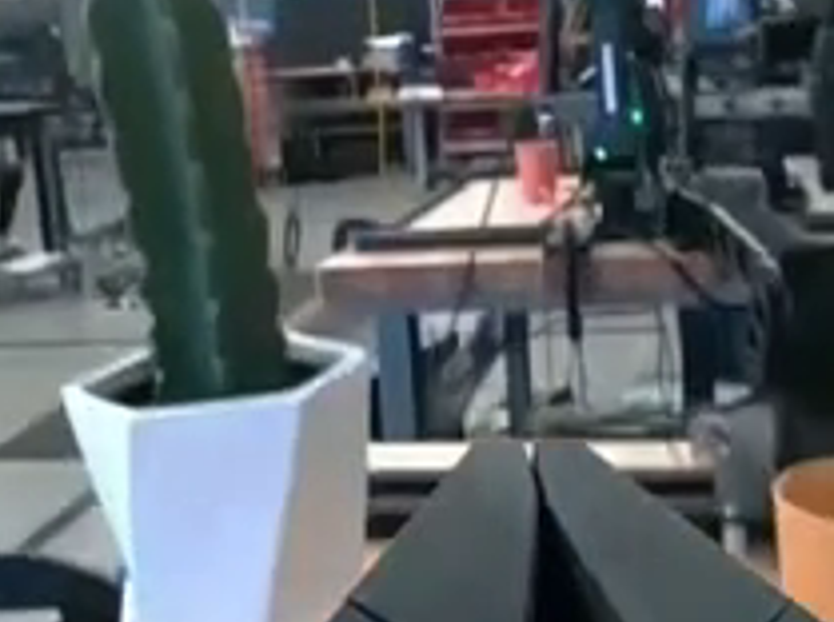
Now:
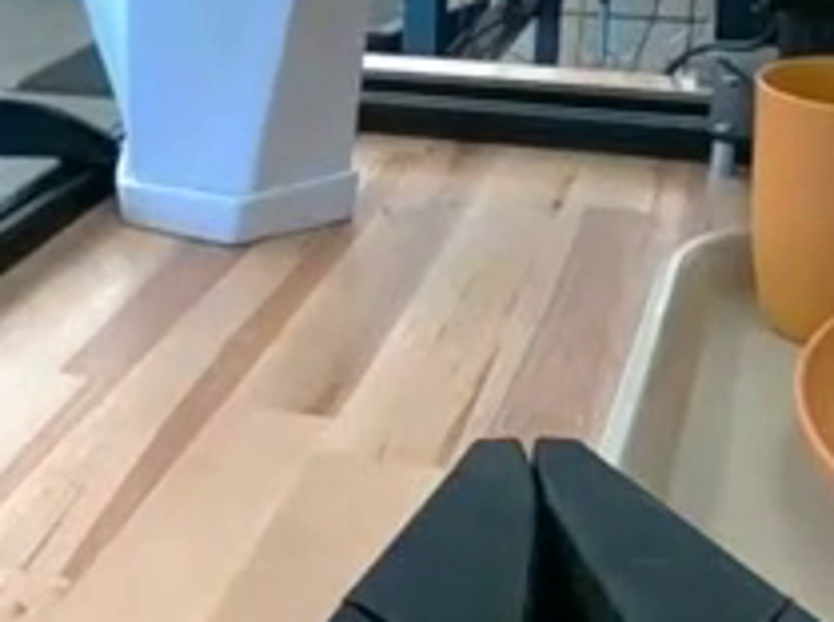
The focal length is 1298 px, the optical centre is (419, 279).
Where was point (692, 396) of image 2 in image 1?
out of view
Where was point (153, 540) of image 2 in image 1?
out of view
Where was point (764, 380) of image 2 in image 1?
out of view
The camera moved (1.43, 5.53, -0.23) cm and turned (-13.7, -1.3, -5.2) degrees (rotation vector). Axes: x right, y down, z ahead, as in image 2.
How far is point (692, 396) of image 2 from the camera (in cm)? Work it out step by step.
In image 1: out of view, so can't triangulate
Estimated depth ≈ 48.2 cm
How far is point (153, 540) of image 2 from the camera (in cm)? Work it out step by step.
In image 1: out of view, so can't triangulate
Estimated depth ≈ 40.2 cm
